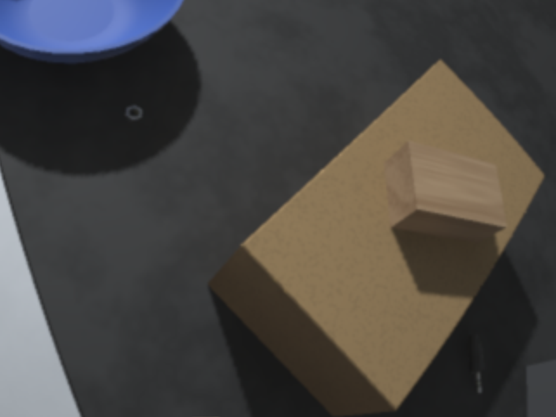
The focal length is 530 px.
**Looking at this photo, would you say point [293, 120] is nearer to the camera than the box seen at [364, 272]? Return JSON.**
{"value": false}

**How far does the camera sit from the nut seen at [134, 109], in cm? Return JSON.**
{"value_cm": 32.5}

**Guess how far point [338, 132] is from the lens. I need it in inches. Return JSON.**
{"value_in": 14.9}

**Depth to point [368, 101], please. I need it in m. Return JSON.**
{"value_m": 0.403}

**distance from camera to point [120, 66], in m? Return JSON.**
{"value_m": 0.338}

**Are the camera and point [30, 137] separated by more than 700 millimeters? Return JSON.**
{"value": false}

